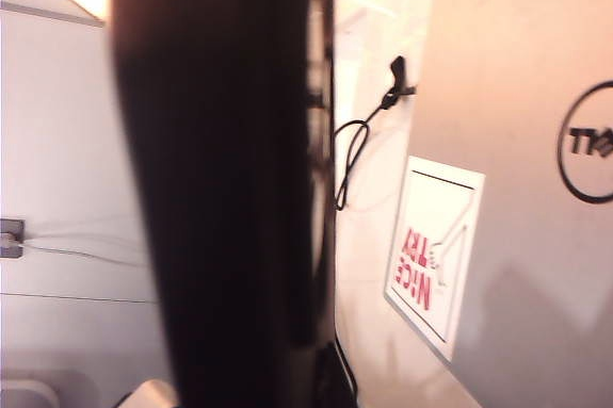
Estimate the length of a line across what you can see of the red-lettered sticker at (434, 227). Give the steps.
Real size ≈ 9.2 cm
Edge pixels: (415, 329), (447, 165)
Size in the image = sqrt((447 - 415)^2 + (329 - 165)^2) = 167 px
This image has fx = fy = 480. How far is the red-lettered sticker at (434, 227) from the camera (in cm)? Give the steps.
Distance = focal length * real size / size in the image = 480 * 9.2 / 167 = 26.4 cm
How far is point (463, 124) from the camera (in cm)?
24.8
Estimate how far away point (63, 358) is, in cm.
111.9
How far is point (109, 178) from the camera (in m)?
1.093
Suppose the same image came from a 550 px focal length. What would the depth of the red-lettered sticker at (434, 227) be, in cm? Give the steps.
Distance = focal length * real size / size in the image = 550 * 9.2 / 167 = 30.3 cm
